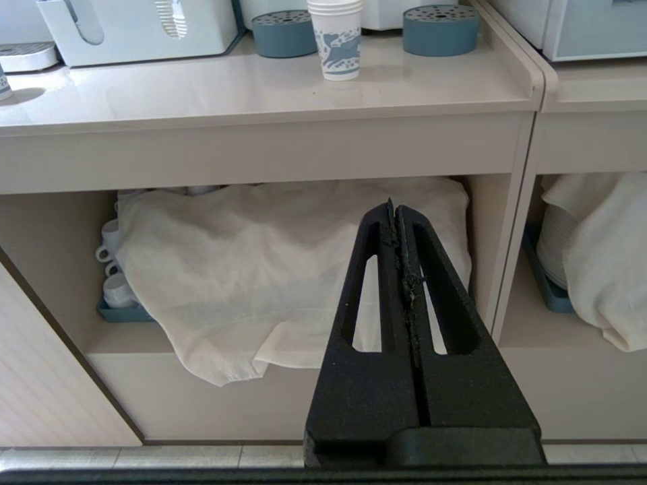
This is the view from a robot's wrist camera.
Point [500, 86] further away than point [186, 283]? No.
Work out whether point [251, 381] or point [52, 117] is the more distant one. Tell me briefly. Checking point [251, 381] against point [52, 117], the farther from the camera turns out to be point [251, 381].
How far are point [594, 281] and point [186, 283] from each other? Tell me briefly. The direct distance between point [594, 281] and point [186, 283] works out to 781mm.
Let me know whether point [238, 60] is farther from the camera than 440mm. Yes.
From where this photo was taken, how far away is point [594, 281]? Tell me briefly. The depth of point [594, 281] is 775mm.
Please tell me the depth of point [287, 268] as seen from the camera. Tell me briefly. From the viewpoint of this photo, point [287, 268] is 838mm away.
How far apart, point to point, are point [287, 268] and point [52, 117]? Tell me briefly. The distance of point [287, 268] from point [52, 117] is about 428mm.
